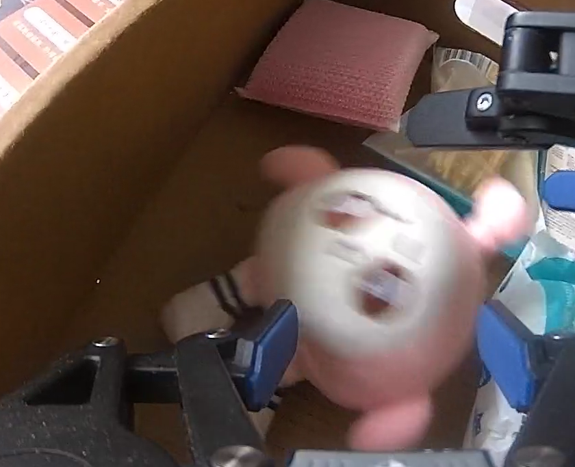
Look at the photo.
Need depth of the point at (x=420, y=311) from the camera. ~162 mm
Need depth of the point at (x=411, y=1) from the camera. ~301 mm
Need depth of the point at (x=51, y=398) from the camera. ~86 mm
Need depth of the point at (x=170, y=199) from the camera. ~239 mm
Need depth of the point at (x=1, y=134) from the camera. ~105 mm
